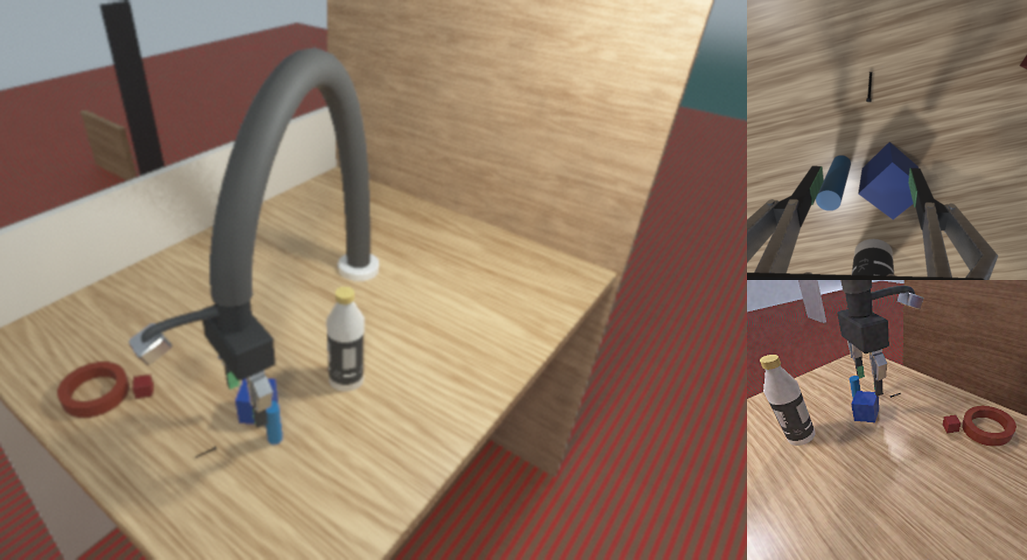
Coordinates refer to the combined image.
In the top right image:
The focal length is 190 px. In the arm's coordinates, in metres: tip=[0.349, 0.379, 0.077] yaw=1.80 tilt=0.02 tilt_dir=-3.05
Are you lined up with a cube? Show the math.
Cube: pixel (888, 181)
Where the gripper would land: (869, 147)
Offset right in the image ≈ 0.023 m
Offset up in the image ≈ -0.013 m
Image right, in the arm's axes = (cos(yaw), sin(yaw)) = (cos(1.80), sin(1.80)) = (-0.227, 0.974)
Image up, in the arm's axes = (-sin(yaw), cos(yaw)) = (-0.974, -0.227)
Move = offset right * image right + offset up * image up = 0.023 * (-0.227, 0.974) + (-0.013) * (-0.974, -0.227) = (0.007, 0.025) m
Target = tip + move = (0.349, 0.379) + (0.007, 0.025) = (0.356, 0.404) m
Distance to move = sqrt(0.007^2 + 0.025^2) = 0.026 m
Lined up (within 0.02 m)? 0.026 >= 0.02, so no
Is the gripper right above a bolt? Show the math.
Bolt: pixel (869, 90)
Where the gripper would land: (869, 147)
Offset right in the image ≈ 0.000 m
Offset up in the image ≈ 0.072 m
Image right, in the arm's axes = (cos(yaw), sin(yaw)) = (cos(1.80), sin(1.80)) = (-0.227, 0.974)
Image up, in the arm's axes = (-sin(yaw), cos(yaw)) = (-0.974, -0.227)
Move = offset right * image right + offset up * image up = 0.000 * (-0.227, 0.974) + 0.072 * (-0.974, -0.227) = (-0.070, -0.016) m
Target = tip + move = (0.349, 0.379) + (-0.070, -0.016) = (0.279, 0.363) m
Distance to move = sqrt((-0.070)^2 + (-0.016)^2) = 0.072 m
Lined up (within 0.02 m)? 0.072 >= 0.02, so no
